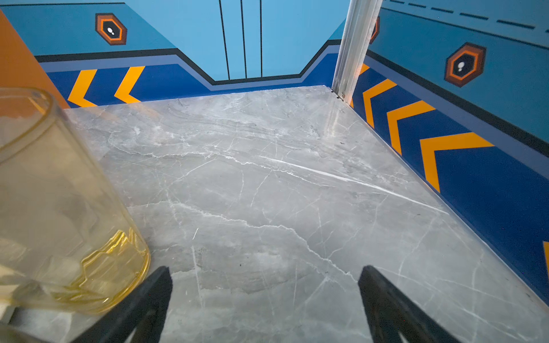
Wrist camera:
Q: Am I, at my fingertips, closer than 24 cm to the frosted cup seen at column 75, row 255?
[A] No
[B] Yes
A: [B] Yes
